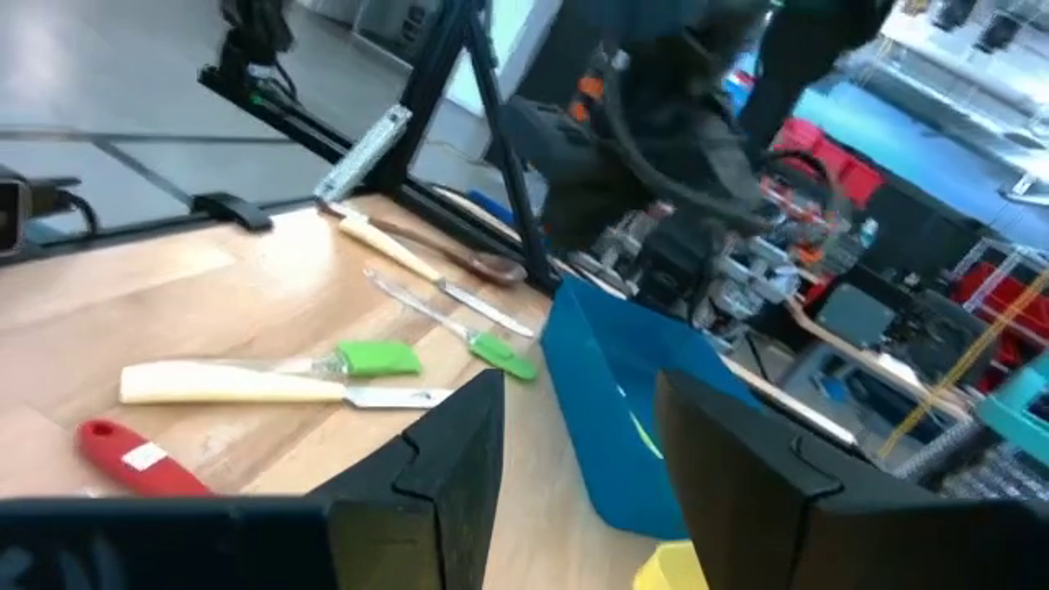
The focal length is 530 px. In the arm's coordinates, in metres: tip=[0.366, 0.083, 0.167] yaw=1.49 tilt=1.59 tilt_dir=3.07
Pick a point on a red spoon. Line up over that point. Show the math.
Red spoon: pixel (115, 448)
Where the gripper would land: below the image
Offset right in the image ≈ -0.128 m
Offset up in the image ≈ 0.095 m
Image right, in the arm's axes = (cos(yaw), sin(yaw)) = (cos(1.49), sin(1.49)) = (0.081, 0.997)
Image up, in the arm's axes = (-sin(yaw), cos(yaw)) = (-0.997, 0.081)
Move = offset right * image right + offset up * image up = -0.128 * (0.081, 0.997) + 0.095 * (-0.997, 0.081) = (-0.105, -0.120) m
Target = tip + move = (0.366, 0.083) + (-0.105, -0.120) = (0.261, -0.037) m
Distance to move = sqrt((-0.105)^2 + (-0.120)^2) = 0.159 m
Lined up to begin with (within 0.02 m)? 0.159 >= 0.02, so no
